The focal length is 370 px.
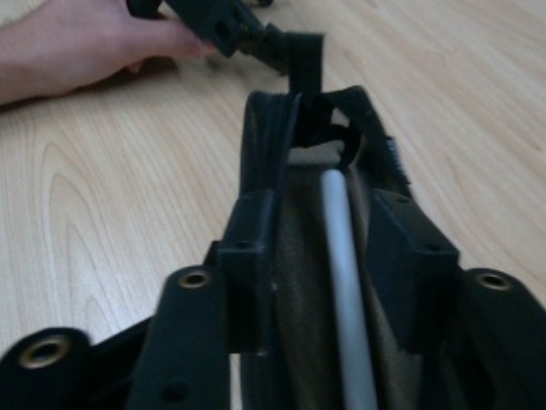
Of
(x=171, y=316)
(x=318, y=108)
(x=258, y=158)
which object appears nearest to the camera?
(x=171, y=316)

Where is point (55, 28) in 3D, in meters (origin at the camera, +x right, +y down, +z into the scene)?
(-0.134, -0.109, 0.231)

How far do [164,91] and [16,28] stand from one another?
0.093m

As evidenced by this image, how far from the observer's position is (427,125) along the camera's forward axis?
9.77 inches

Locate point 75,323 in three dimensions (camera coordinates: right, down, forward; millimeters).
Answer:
(-101, 61, 192)

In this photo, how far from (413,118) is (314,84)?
98 millimetres

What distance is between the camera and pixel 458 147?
0.238 meters

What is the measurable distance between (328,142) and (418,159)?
0.207ft

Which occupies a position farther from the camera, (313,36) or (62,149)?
(62,149)

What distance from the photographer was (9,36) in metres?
0.229

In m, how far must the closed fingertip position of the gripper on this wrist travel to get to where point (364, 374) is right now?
0.076

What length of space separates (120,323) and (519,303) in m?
0.181

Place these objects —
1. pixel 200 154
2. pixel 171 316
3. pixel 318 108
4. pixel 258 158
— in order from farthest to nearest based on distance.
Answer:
pixel 200 154, pixel 318 108, pixel 258 158, pixel 171 316

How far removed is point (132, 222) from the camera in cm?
22.0

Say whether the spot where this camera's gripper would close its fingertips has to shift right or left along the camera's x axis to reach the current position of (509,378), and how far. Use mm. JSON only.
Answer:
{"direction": "right", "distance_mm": 21}

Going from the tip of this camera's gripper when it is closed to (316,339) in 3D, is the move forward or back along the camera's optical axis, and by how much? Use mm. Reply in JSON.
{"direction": "forward", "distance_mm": 54}

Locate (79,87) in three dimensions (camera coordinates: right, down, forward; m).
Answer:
(-0.143, -0.087, 0.278)

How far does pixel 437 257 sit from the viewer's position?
0.237ft

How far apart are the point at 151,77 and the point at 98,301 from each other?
0.168 meters

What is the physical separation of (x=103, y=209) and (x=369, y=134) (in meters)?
0.160

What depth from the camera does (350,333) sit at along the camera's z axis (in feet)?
0.509

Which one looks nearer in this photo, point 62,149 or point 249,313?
point 249,313

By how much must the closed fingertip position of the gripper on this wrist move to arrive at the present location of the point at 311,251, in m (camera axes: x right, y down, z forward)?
(0.007, 0.018, 0.077)

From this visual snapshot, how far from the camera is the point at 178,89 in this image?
10.77 inches

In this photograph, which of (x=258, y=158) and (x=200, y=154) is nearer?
(x=258, y=158)

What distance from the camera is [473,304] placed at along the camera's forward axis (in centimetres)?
6.4

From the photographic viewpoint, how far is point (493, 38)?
0.953 feet
